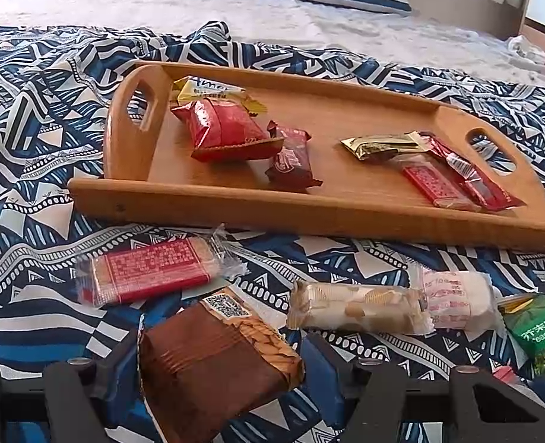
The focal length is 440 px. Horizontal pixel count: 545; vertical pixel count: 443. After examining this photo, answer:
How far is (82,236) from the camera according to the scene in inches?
9.45

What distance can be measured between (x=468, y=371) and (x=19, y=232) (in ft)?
0.722

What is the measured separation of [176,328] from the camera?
14.5 cm

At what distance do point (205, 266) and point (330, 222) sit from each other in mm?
87

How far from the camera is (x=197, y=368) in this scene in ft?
0.433

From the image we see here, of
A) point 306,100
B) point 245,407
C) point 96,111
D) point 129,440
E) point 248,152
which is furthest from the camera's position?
point 306,100

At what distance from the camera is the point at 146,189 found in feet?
0.800

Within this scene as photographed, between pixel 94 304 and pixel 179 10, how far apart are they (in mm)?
817

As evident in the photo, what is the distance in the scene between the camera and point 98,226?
0.818ft

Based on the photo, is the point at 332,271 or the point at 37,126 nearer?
the point at 332,271

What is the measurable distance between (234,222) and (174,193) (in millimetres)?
40

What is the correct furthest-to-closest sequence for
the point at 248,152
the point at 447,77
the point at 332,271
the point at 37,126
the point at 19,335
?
the point at 447,77 → the point at 37,126 → the point at 248,152 → the point at 332,271 → the point at 19,335

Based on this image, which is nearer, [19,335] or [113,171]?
[19,335]

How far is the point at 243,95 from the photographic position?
0.366m

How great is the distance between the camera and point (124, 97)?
0.311 m

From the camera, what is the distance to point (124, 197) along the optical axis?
24.4cm

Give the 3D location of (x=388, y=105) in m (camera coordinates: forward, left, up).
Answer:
(0.486, -0.134, 0.133)

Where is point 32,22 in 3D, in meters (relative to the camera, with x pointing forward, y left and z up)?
(0.697, 0.447, 0.388)

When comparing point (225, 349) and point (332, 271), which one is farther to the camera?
point (332, 271)

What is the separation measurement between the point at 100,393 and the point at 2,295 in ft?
0.428

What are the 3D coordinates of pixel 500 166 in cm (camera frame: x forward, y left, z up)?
(40.7, -23.3, 5.6)

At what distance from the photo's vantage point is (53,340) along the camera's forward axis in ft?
0.559

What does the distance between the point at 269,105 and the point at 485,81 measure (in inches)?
22.57
